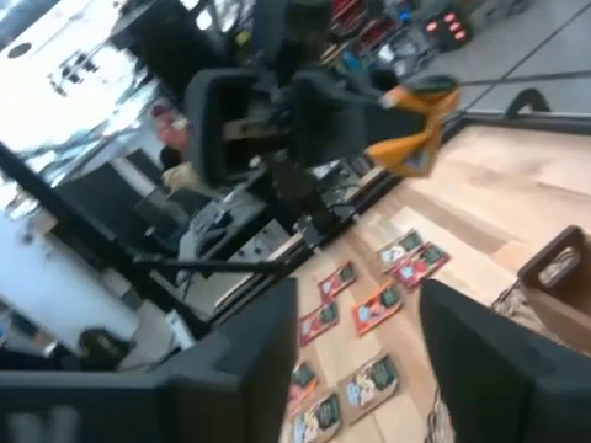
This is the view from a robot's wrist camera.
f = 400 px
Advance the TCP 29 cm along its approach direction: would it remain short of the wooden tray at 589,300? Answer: no
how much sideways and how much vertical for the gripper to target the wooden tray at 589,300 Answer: right 22.7 cm, down 13.3 cm
